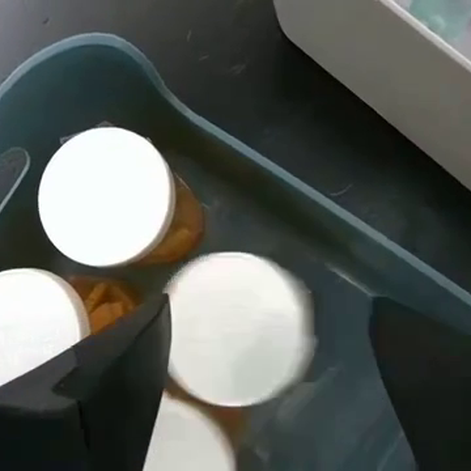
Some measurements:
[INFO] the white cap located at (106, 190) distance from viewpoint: 13.5 centimetres
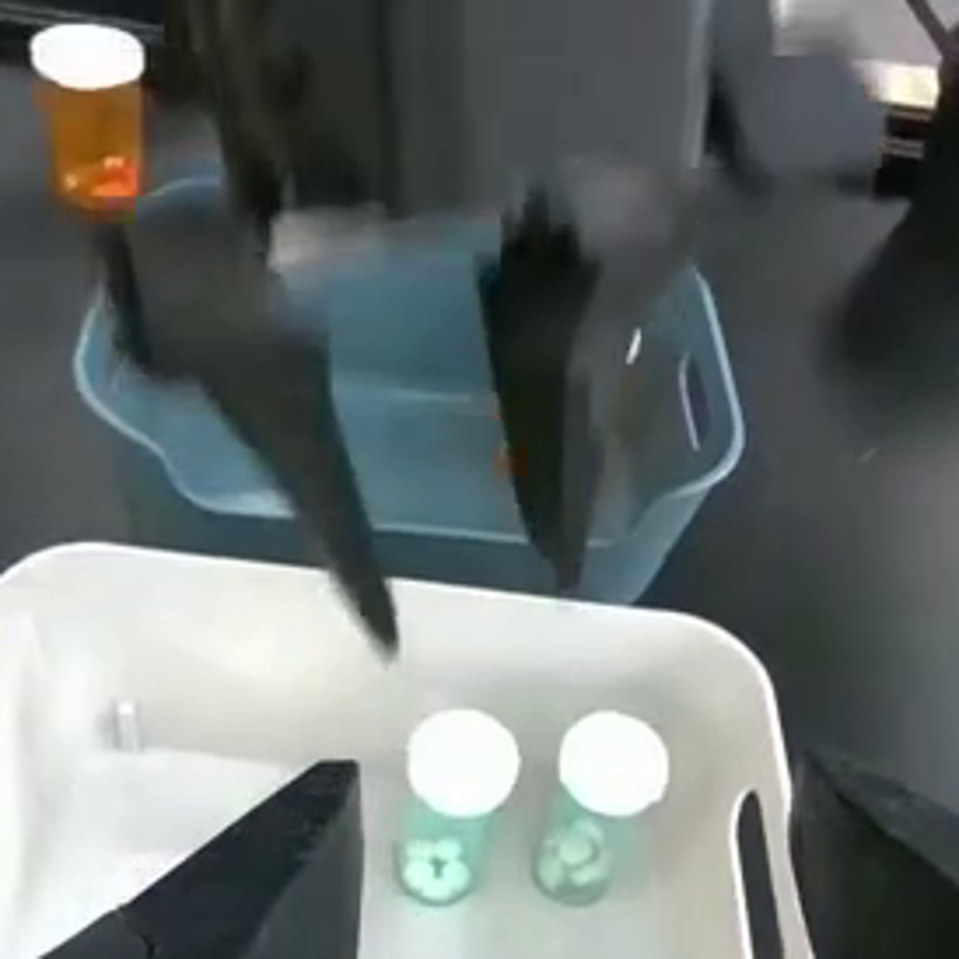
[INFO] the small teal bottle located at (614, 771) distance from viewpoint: 27.8 centimetres
